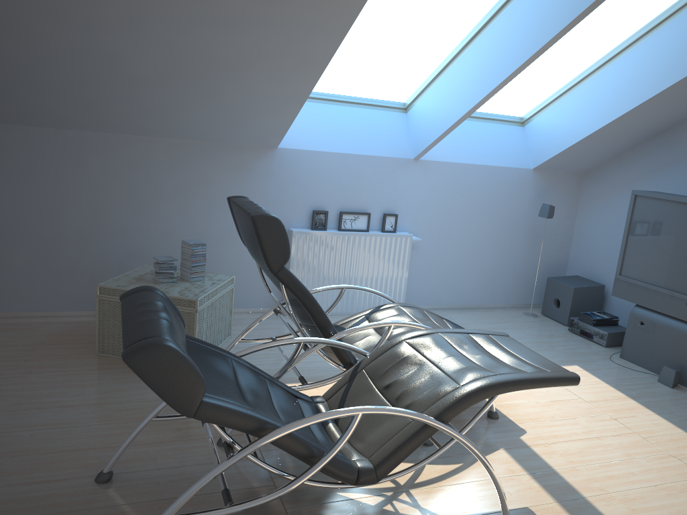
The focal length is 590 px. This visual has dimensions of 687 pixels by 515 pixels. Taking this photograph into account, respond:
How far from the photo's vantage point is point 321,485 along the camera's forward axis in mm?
2373

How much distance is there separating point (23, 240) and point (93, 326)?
33.5 inches

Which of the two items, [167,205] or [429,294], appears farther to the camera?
[429,294]

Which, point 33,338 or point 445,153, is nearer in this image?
point 33,338

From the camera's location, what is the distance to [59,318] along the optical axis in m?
4.81

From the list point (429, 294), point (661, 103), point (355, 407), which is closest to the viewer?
point (355, 407)

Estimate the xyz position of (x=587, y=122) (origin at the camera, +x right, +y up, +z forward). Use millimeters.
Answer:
(2235, 1239, 5454)

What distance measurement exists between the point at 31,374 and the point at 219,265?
183cm

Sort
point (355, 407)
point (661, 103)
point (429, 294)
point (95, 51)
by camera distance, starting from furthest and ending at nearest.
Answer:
1. point (429, 294)
2. point (661, 103)
3. point (95, 51)
4. point (355, 407)

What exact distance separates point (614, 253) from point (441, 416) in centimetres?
429

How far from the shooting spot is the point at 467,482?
3.06 metres

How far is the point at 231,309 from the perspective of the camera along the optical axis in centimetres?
471

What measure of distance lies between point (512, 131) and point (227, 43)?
11.7 feet

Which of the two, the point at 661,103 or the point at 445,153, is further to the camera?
the point at 445,153

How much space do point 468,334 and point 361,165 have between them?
2670mm

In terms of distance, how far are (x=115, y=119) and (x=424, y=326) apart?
2800 millimetres

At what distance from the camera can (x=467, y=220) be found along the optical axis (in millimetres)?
6020

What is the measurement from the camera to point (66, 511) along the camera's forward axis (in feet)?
8.34

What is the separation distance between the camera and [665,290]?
486 cm

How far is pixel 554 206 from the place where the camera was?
19.6ft

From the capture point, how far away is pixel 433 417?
248 centimetres

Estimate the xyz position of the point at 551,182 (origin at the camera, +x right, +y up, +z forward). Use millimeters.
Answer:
(2190, 796, 6276)

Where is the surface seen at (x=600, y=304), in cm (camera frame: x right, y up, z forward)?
(261, -47, 606)
